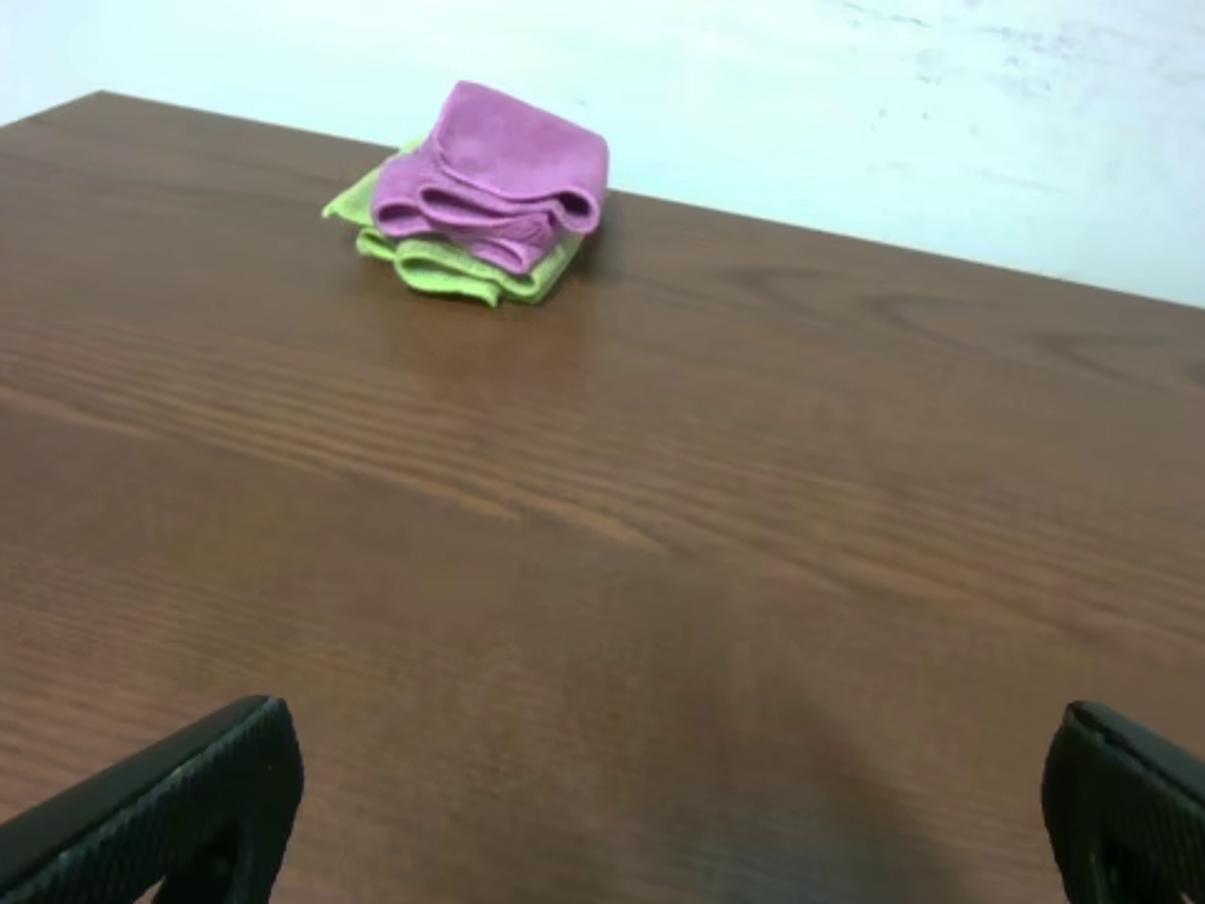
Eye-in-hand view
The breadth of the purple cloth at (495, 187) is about 0.105 m.
